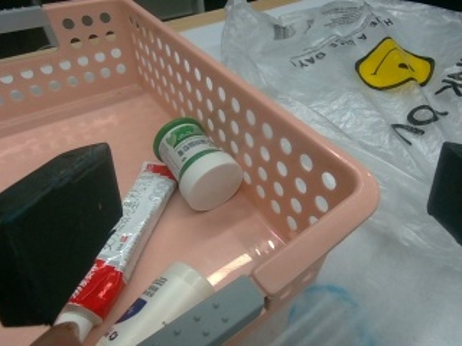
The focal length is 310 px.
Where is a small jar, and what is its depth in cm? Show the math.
Position in the image: (195, 165)
Endpoints: (160, 131), (229, 199)
Size in the image = sqrt((229 - 160)^2 + (199 - 131)^2) = 97 px
Real size ≈ 6.5 cm
Distance = focal length * real size / size in the image = 310 * 6.5 / 97 = 20.8 cm
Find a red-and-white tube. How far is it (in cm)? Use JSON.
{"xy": [126, 240], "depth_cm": 17.7}
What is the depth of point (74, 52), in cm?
27.4
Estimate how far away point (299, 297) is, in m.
0.174
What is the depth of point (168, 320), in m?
0.136
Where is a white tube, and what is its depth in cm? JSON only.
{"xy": [158, 299], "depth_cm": 14.0}
